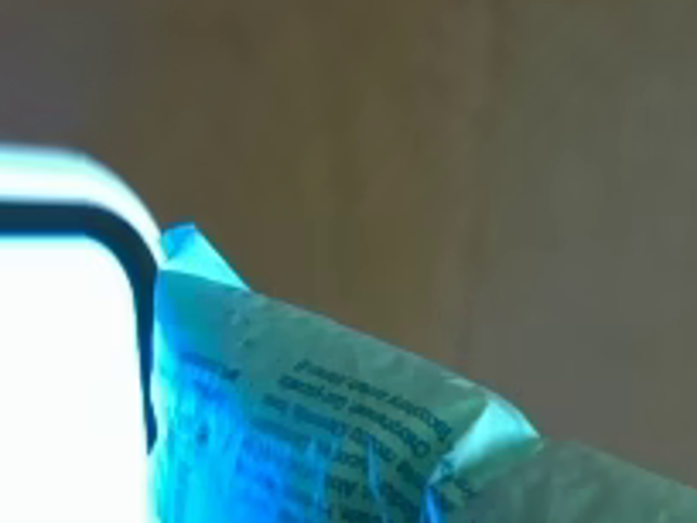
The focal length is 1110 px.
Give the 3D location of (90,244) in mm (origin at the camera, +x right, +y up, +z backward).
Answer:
(-39, 2, -189)

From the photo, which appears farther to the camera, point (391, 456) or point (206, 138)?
point (206, 138)

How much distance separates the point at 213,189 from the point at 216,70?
2.6 cm

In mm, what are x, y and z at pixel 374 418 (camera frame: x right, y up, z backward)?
(3, -15, -105)

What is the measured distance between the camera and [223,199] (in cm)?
26.7

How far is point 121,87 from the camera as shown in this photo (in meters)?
0.273

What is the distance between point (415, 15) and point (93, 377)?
11.4cm

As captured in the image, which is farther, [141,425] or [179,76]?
[179,76]

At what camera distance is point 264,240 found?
10.41 inches

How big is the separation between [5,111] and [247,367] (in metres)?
0.176

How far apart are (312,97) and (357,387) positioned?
0.528 ft

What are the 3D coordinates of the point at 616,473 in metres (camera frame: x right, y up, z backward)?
(0.021, -0.016, -0.083)

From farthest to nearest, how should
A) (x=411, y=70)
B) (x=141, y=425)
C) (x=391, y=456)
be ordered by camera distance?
(x=411, y=70), (x=141, y=425), (x=391, y=456)

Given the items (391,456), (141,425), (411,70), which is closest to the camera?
(391,456)

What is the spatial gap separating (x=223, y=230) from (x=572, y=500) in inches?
7.56

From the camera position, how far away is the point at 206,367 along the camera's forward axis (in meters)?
0.126

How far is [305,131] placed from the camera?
0.262 meters

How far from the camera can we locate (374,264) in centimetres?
25.8

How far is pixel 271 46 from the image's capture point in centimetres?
26.4

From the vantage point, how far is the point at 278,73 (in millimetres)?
264

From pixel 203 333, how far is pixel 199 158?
0.143 meters

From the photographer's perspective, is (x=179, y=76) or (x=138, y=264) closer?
(x=138, y=264)

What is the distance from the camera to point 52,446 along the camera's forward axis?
18.0 cm
